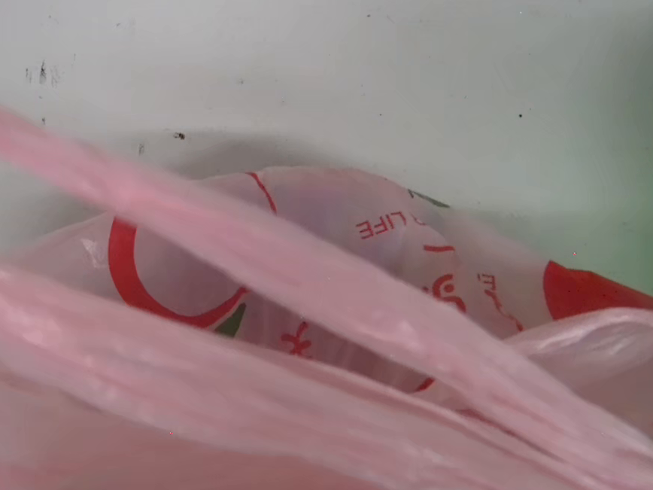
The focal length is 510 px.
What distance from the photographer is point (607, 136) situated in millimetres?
347

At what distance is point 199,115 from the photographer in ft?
1.010

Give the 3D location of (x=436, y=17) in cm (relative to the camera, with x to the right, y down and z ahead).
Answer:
(5.9, -12.7, 36.1)

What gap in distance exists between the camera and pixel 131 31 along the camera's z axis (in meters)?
0.321

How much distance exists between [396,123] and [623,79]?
13.0cm

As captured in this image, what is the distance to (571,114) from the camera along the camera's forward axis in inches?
13.75

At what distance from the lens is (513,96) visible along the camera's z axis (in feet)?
1.140

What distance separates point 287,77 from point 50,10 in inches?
6.37

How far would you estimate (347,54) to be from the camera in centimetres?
34.0

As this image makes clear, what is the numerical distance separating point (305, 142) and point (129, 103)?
10.9cm

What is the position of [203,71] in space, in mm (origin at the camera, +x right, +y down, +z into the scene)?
(-77, -100, 319)

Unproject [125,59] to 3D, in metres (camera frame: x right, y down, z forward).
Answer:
(-0.126, -0.110, 0.313)

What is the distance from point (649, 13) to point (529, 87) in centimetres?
8.7

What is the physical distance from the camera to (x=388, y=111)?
13.01 inches

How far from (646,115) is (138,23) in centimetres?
29.8

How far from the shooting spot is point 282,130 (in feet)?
1.028

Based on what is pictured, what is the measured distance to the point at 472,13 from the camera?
0.366 m

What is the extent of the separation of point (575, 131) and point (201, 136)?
0.208 m
